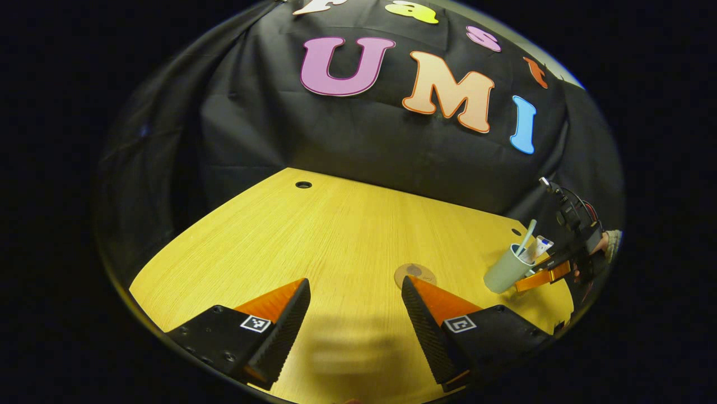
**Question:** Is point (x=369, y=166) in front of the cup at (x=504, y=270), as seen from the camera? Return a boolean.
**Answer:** false

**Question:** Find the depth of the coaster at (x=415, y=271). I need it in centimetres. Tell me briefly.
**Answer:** Somewhere near 31.2 centimetres.

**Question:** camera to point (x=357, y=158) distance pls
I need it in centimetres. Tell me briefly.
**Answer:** Close to 60.4 centimetres.

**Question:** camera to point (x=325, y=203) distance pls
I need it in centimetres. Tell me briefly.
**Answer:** 47.5 centimetres.

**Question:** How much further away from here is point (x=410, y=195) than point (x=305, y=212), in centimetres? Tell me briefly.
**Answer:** I'd say 23.4 centimetres.

